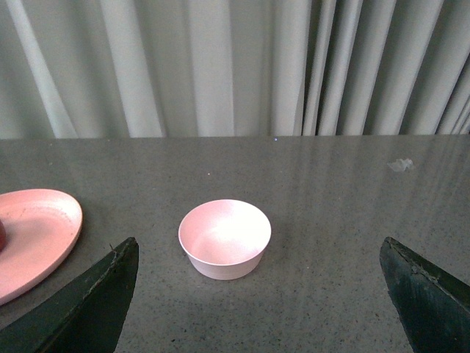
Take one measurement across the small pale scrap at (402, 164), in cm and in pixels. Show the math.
True span ~ 5.5 cm
Opposite edges: (388, 166), (413, 164)
Span in the image = sqrt((413 - 388)**2 + (166 - 164)**2) = 25 px
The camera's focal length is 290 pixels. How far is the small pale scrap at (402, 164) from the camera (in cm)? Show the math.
Distance from the camera = focal length * true span / span in the image = 290 * 5.5 / 25 = 63.8 cm
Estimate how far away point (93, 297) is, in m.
0.072
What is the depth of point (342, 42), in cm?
57.9
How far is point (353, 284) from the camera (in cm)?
36.1
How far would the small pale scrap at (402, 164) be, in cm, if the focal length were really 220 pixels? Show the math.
Distance from the camera = focal length * true span / span in the image = 220 * 5.5 / 25 = 48.4 cm
